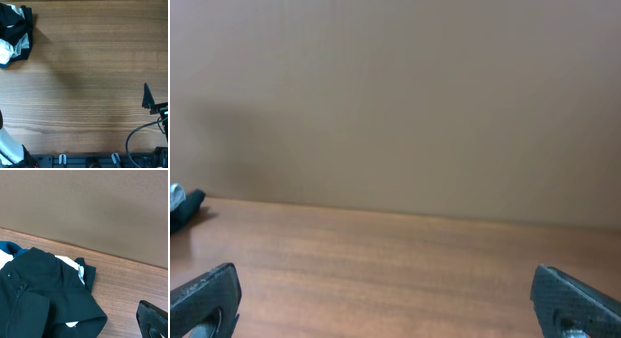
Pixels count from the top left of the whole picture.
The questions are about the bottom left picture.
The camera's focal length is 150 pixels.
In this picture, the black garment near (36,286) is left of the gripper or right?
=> left
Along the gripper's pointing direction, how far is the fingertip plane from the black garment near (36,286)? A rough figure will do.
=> about 16 cm
